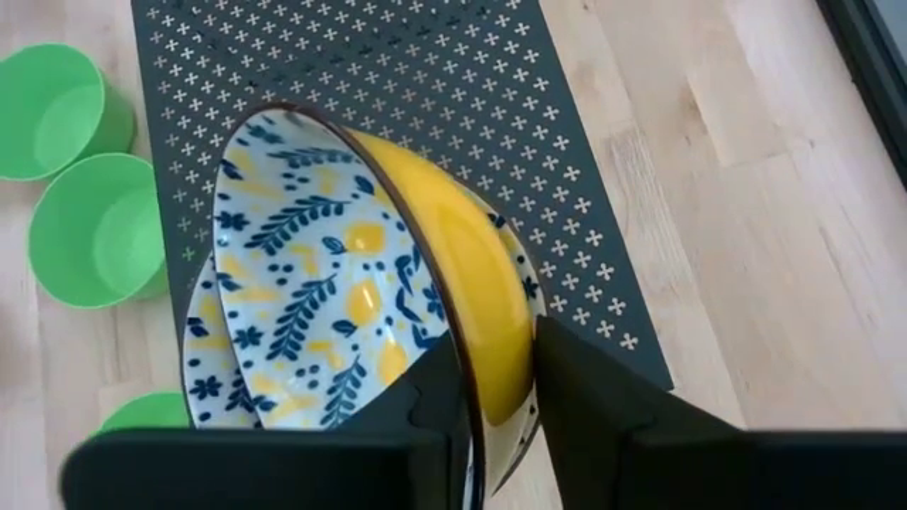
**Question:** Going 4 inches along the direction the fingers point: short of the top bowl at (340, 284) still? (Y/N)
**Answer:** N

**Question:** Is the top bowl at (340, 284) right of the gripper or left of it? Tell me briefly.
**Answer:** For the top bowl at (340, 284), it's left.

